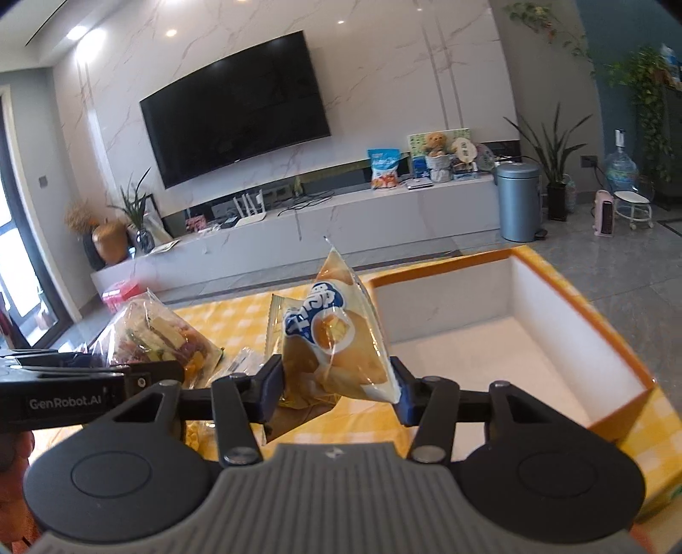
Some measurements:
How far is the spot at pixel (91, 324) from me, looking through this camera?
Estimated at 197.2 cm.
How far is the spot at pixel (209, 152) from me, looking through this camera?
Estimated at 176.1 cm.
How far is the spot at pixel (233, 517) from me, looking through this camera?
Estimated at 4.0 cm.
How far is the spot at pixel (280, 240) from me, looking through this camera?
Estimated at 183.6 cm.
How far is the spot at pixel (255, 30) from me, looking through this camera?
Estimated at 142.3 cm.
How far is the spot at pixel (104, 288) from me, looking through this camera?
Estimated at 218.0 cm.
